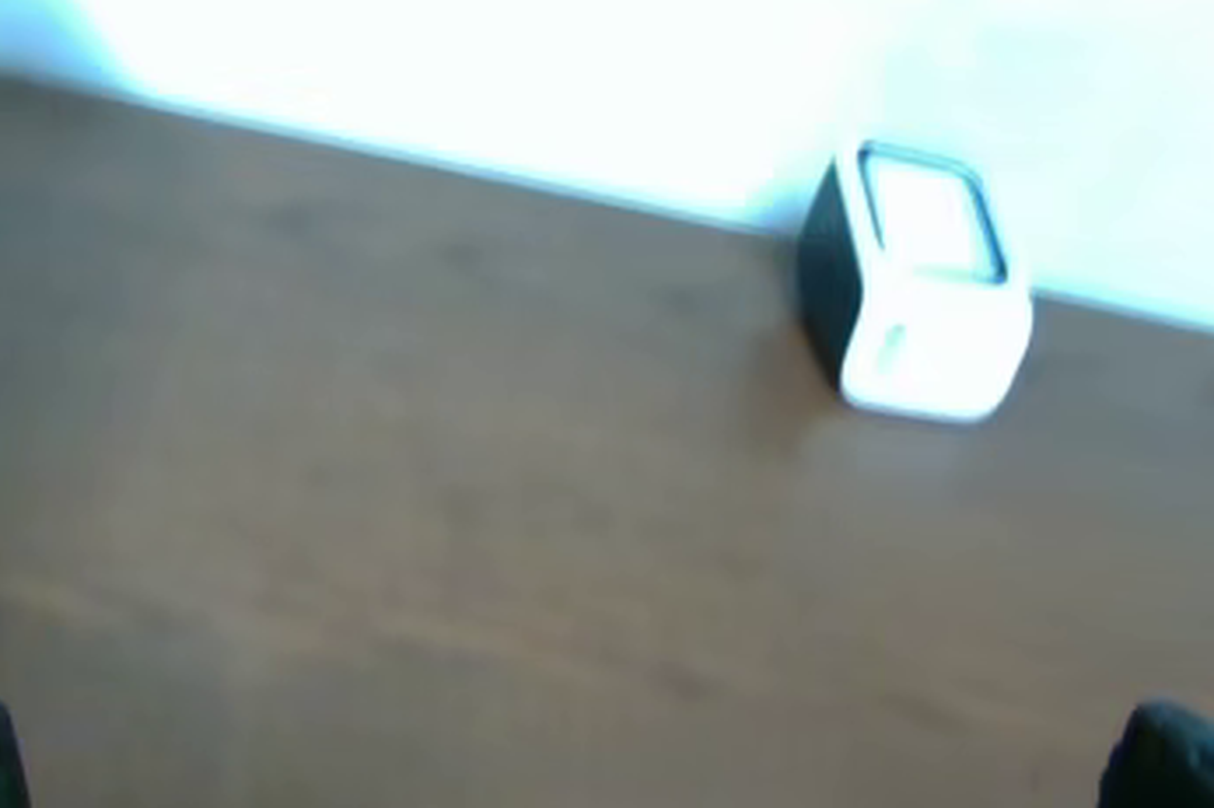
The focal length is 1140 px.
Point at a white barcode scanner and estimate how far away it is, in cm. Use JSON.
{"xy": [911, 278], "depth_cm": 51.0}
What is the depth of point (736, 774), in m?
0.34
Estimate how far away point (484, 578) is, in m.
0.38
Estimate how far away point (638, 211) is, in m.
0.64
